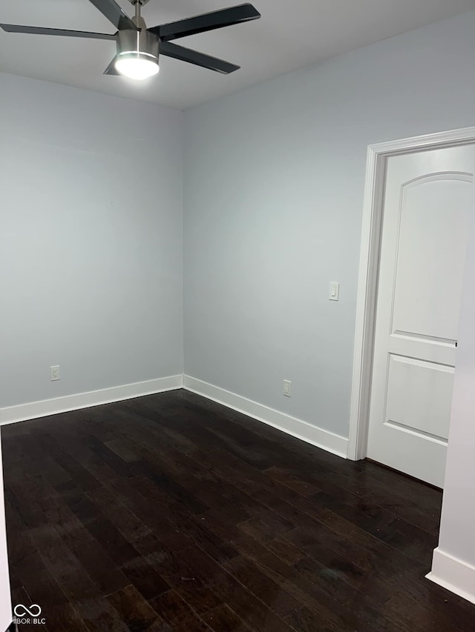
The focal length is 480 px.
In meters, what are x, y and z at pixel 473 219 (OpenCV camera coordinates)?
(0.93, -0.38, 1.89)

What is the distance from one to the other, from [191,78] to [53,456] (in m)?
2.85

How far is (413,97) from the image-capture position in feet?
8.89

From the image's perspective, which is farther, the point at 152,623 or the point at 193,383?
the point at 193,383

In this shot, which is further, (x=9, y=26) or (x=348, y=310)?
(x=348, y=310)

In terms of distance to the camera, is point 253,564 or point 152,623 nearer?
point 152,623

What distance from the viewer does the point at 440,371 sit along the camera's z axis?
2.80 metres

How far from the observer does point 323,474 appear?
3.06 m

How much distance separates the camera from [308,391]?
3.55 meters

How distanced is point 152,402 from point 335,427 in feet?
5.79

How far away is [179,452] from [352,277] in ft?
5.51

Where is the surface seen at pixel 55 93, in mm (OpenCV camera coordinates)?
(-1415, -1729, 3748)

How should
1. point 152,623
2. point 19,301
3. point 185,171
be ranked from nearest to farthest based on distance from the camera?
1. point 152,623
2. point 19,301
3. point 185,171

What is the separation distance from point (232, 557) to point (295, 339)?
5.64ft

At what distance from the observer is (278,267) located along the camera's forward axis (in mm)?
3682

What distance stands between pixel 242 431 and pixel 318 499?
42.0 inches

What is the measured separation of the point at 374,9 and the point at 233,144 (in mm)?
1737

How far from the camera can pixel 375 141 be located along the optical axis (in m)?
2.92

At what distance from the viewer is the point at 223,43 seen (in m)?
2.86

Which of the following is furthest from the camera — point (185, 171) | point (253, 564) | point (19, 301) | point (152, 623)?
point (185, 171)

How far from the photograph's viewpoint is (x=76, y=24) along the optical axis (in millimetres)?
2666

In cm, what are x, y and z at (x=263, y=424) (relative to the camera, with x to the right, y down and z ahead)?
(21, 88, 388)

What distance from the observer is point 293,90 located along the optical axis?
340 cm
